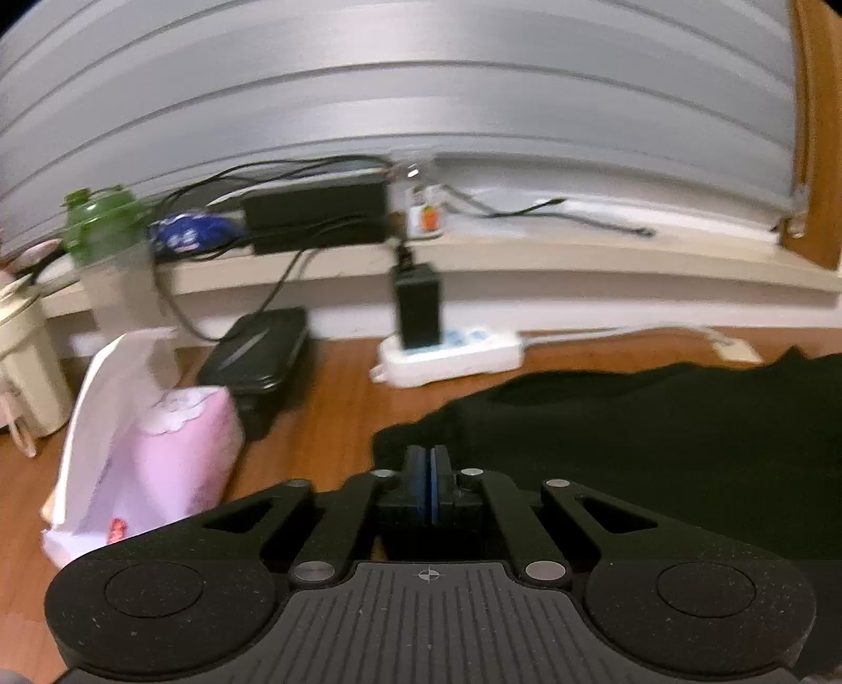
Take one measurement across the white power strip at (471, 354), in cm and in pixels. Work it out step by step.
True span ≈ 13.2 cm
Opposite edges: (379, 363), (523, 349)
Span in the image = √((523 − 379)² + (363 − 349)²) = 145 px
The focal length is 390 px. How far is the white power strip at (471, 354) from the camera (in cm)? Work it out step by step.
Depth = focal length × true span / span in the image = 390 × 13.2 / 145 = 35.5 cm
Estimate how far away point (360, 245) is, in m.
0.34
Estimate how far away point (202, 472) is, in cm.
20.6
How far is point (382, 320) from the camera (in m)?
0.42
